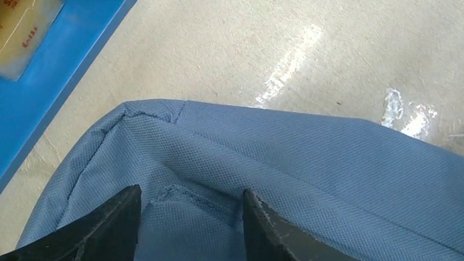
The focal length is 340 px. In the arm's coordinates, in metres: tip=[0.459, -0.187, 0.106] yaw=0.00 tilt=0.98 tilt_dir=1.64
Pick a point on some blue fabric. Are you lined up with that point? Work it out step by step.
Blue fabric: at (317, 183)
Going straight down, the gripper lands at: (193, 197)
Gap right in the image ≈ 0.058 m
Gap up in the image ≈ 0.007 m
Image right, in the arm's axes = (cos(yaw), sin(yaw)) = (cos(0.00), sin(0.00)) = (1.000, 0.000)
Image up, in the arm's axes = (-sin(yaw), cos(yaw)) = (0.000, 1.000)
Move = gap right × image right + gap up × image up = 0.058 × (1.000, 0.000) + 0.007 × (0.000, 1.000) = (0.058, 0.007) m
Target = tip + move = (0.459, -0.187) + (0.058, 0.007) = (0.517, -0.180) m
Length of the move = √(0.058² + 0.007²) = 0.058 m
Lined up (within 0.02 m)? 0.058 ≥ 0.02, so no
